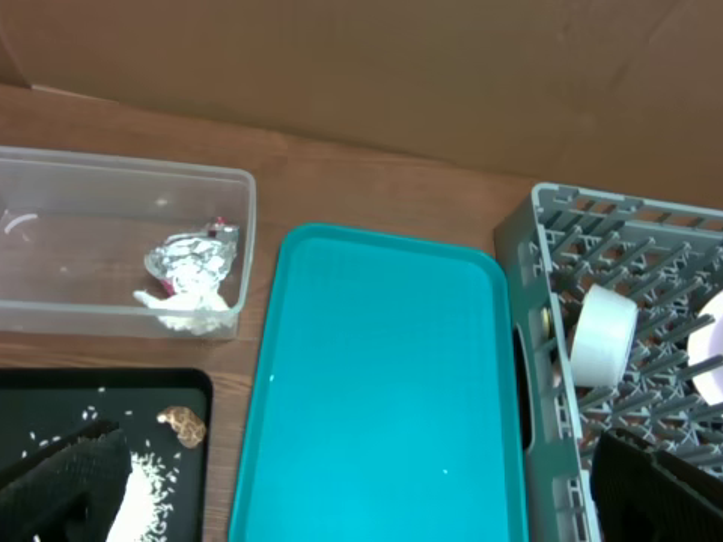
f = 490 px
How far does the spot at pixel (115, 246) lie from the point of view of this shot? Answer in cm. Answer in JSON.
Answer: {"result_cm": 59.3}
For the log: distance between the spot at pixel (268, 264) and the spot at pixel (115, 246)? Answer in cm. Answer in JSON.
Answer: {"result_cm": 18.6}
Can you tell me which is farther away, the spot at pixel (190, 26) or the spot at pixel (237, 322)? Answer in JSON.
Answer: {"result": "spot at pixel (190, 26)"}
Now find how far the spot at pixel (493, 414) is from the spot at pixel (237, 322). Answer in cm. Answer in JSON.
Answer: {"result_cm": 31.3}
